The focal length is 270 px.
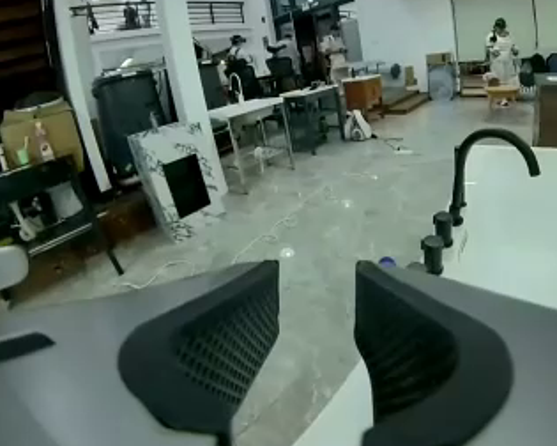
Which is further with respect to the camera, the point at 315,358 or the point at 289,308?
the point at 289,308

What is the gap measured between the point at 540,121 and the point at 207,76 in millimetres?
3025

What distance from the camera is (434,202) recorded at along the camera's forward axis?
171.4 cm

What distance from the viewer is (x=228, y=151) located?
2.916 metres

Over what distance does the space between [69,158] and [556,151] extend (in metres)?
2.483

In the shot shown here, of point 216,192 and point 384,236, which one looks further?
point 216,192

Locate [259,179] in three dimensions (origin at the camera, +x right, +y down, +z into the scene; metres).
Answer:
(-0.206, -0.439, 2.776)

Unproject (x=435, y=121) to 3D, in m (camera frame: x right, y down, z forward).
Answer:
(2.315, -1.392, 3.294)

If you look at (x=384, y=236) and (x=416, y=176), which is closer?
(x=384, y=236)

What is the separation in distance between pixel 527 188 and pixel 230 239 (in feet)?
5.632

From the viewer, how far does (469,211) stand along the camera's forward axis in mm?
687

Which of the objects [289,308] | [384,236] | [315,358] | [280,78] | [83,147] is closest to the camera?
[315,358]

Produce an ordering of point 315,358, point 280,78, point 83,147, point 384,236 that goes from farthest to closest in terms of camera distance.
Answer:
point 280,78 > point 83,147 > point 384,236 > point 315,358

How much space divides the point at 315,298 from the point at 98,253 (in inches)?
69.18

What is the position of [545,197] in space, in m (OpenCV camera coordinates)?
(0.819, -0.017, 0.603)

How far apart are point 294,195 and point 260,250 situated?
726 mm

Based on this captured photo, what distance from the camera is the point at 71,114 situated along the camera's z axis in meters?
1.682

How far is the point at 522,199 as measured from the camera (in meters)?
0.642

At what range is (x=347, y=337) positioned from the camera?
111.7cm

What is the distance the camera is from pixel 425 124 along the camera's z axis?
10.736 feet

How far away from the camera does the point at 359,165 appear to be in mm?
2556

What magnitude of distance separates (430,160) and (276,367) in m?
2.211

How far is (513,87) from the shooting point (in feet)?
8.255
